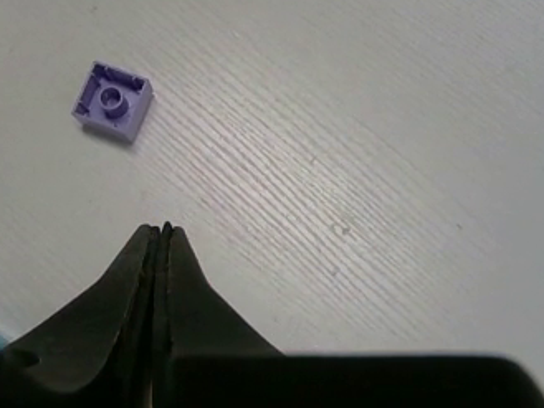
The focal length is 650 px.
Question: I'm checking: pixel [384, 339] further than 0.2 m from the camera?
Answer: Yes

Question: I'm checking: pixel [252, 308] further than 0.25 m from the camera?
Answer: Yes

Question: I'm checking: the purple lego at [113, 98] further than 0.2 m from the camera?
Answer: Yes

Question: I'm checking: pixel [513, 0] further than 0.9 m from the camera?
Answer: No

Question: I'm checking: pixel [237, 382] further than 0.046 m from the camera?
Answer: No

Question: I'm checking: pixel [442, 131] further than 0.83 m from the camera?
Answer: No

